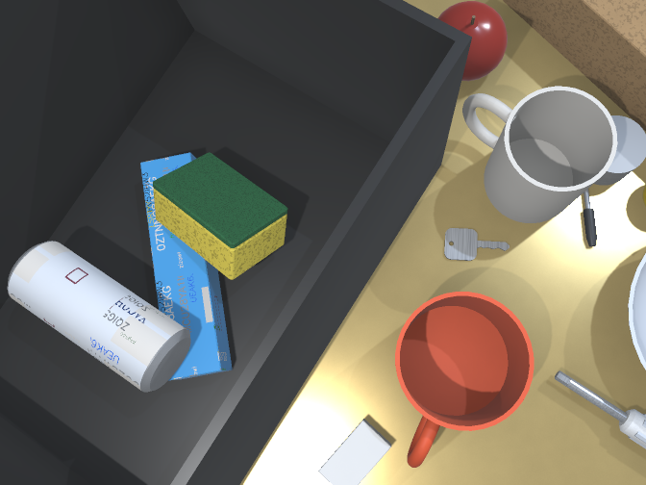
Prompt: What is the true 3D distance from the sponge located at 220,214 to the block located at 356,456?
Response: 0.210 meters.

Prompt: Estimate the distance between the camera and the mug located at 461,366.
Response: 0.508 meters.

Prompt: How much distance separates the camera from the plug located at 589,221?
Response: 0.513 meters.

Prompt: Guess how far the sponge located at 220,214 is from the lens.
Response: 0.474 meters.

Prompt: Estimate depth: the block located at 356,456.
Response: 0.491 meters.

